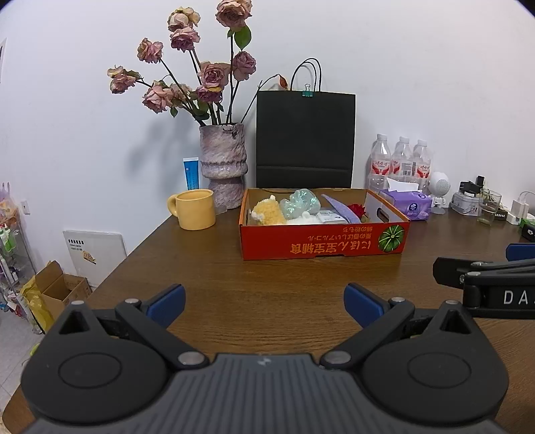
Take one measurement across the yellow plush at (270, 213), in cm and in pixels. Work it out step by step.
Real size ≈ 4.7 cm
Edges: (257, 220), (279, 209)
Size in the image = √((279 - 257)² + (220 - 209)²) = 25 px
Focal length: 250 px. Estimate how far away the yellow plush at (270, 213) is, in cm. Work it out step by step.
Distance from the camera = focal length · real size / size in the image = 250 · 4.7 / 25 = 47.0 cm
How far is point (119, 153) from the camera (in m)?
0.785
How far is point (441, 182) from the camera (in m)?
0.636
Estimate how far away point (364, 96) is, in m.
0.637
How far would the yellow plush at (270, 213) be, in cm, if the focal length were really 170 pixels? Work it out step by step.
Distance from the camera = focal length · real size / size in the image = 170 · 4.7 / 25 = 32.0 cm
